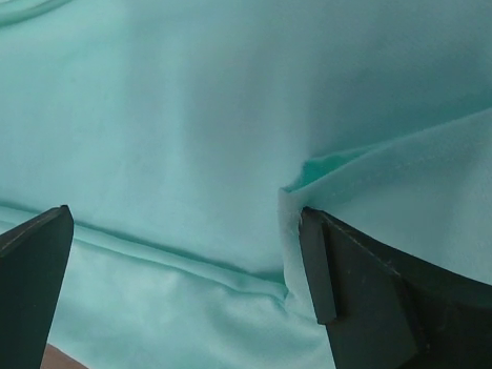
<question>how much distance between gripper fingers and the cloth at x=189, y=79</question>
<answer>3.1 inches.</answer>
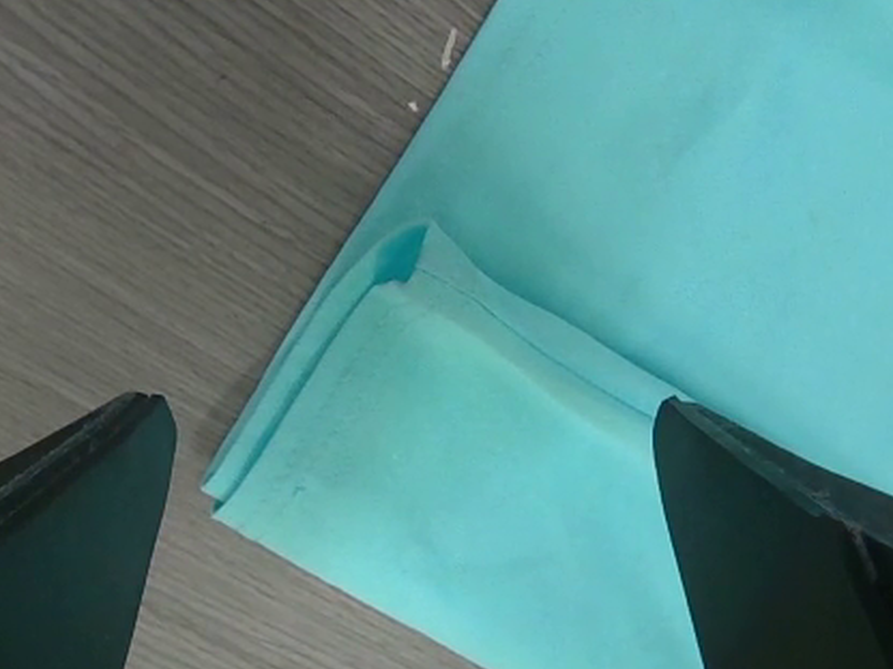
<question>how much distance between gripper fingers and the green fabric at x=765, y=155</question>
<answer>5.9 inches.</answer>
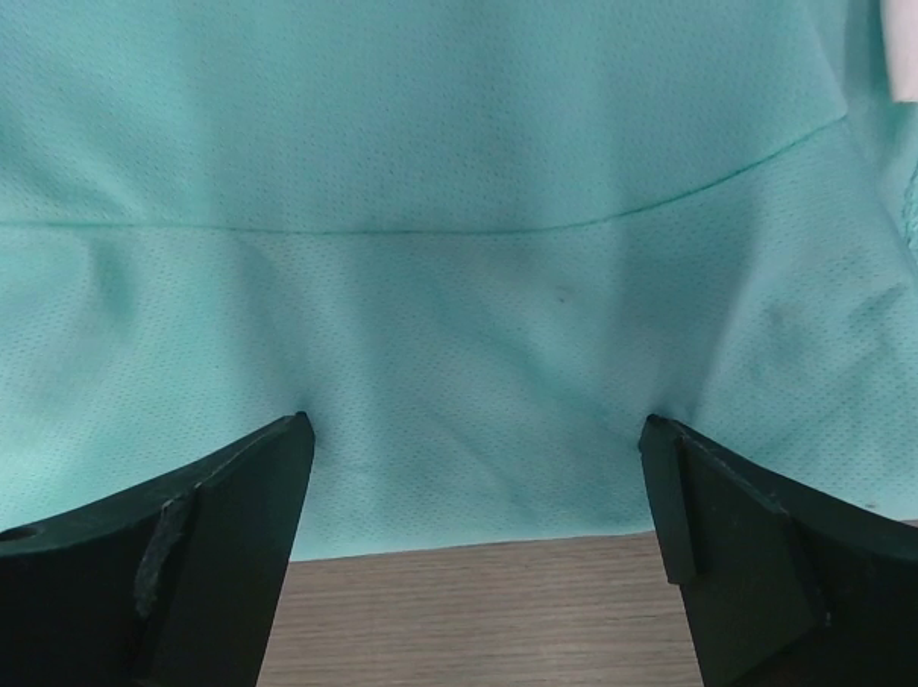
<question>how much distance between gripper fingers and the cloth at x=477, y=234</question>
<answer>2.0 inches.</answer>
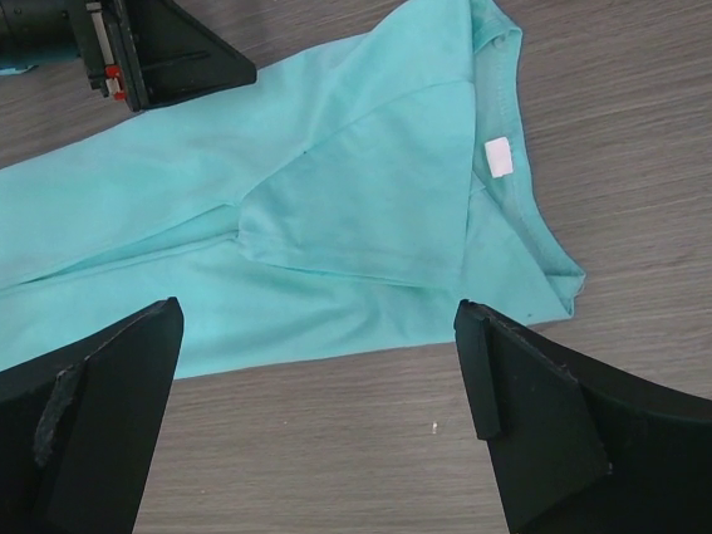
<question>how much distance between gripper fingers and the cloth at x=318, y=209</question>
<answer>8.5 inches.</answer>
